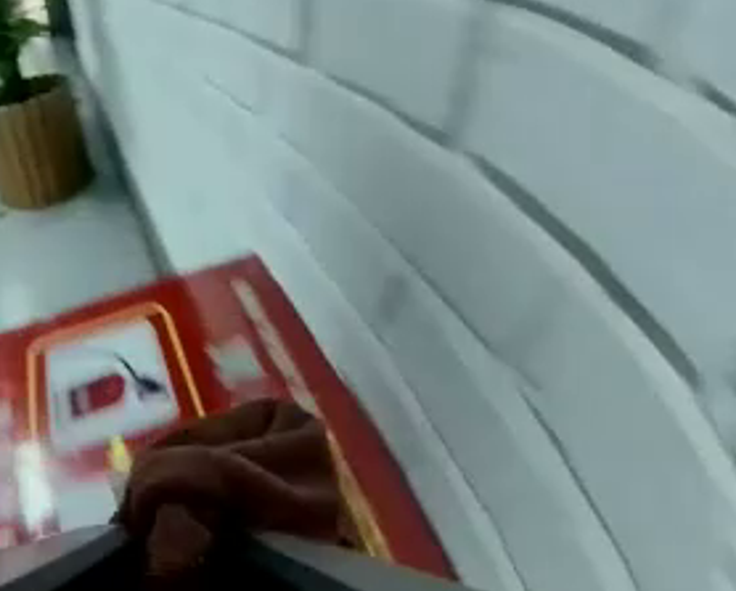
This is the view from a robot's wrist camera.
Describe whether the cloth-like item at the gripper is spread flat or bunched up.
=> It is bunched up into folds.
For this image, is the camera closer to the red fire extinguisher box @ 67,393 or not, when compared with pixel 83,239? Reply YES or NO.
=> YES.
Is it more than 150 mm from the camera to pixel 149,488? Reply YES or NO.
=> NO.
how far behind pixel 514,404, depth-wise, is pixel 170,33?
=> 234 mm.
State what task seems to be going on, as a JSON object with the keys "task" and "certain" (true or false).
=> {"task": "wiping or moving a cloth over a glossy red surface", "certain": false}
What's the depth to the bunched brown cloth @ 236,470?
=> 92 mm.
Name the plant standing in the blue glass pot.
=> The pot isn't blue glass; it is brown and looks like wood, and the green plant in it can't be identified from this view.
